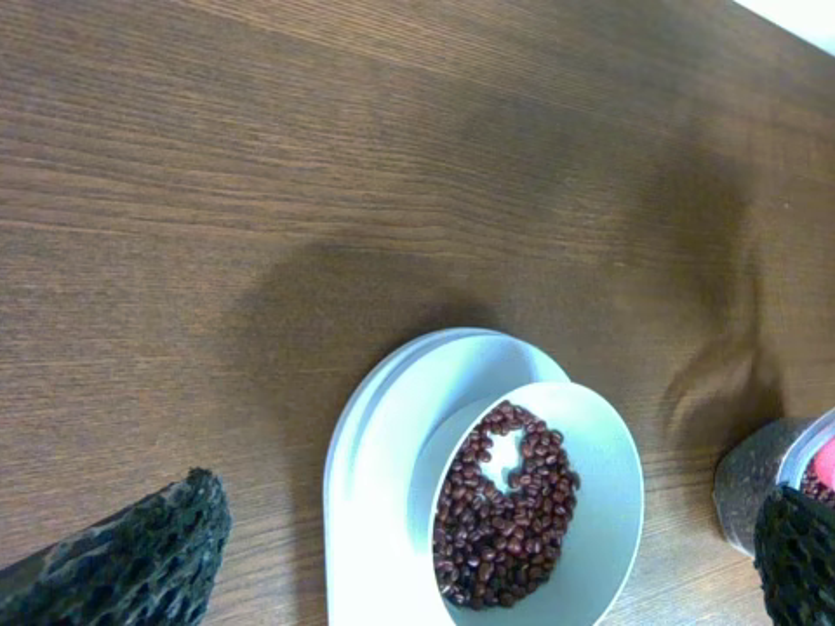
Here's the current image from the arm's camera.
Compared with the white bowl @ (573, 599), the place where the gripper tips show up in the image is higher.
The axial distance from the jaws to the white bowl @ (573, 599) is 10.9 cm.
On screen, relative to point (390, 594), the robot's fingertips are higher.
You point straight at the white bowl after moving 3.4 cm to the right and 16.6 cm down.
